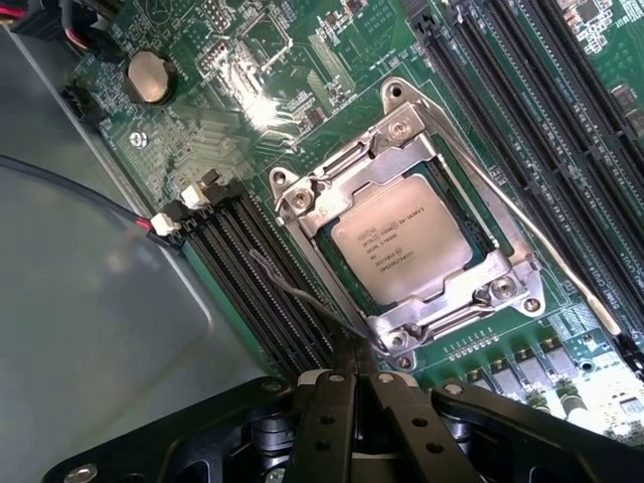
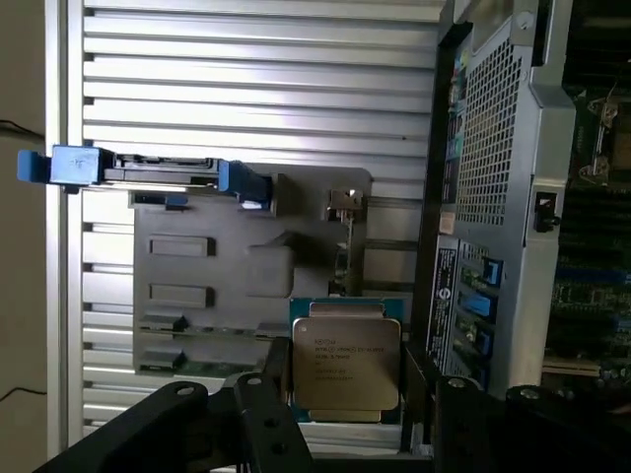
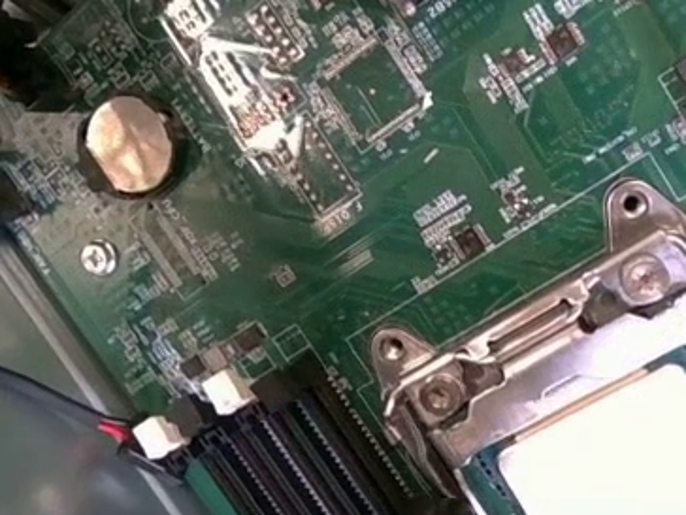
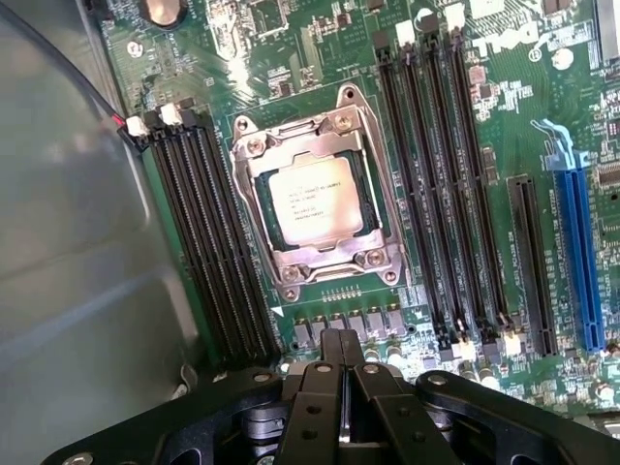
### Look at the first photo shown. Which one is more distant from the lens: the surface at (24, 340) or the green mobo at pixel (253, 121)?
The green mobo at pixel (253, 121) is further away.

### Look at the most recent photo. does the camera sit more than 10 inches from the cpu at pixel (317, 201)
no

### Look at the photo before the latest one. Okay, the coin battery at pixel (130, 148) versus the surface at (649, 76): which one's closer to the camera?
It looks like the surface at (649, 76) is nearer.

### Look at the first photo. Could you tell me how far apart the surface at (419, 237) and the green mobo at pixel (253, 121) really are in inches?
3.2 inches

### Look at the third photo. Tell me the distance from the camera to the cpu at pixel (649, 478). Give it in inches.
Roughly 5.6 inches from the viewpoint.

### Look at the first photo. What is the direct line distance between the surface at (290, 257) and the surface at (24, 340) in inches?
Best guess: 3.8 inches.

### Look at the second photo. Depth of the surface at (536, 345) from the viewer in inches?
The camera is 7.6 inches from the surface at (536, 345).

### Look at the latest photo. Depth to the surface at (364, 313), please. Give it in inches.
Close to 8.2 inches.

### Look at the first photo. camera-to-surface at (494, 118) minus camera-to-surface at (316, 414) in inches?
1.8 inches behind.

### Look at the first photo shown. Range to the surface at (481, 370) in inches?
Estimated at 6.4 inches.

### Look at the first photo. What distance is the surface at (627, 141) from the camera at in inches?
Around 4.9 inches.

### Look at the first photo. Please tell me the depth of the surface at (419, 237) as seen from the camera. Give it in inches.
It's about 5.8 inches away.

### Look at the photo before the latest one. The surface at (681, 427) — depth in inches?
The depth is 5.4 inches.

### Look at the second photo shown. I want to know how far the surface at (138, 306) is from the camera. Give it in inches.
Approximately 14.3 inches.

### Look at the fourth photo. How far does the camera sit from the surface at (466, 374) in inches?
Approximately 8.1 inches.

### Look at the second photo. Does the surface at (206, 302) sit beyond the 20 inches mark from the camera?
no

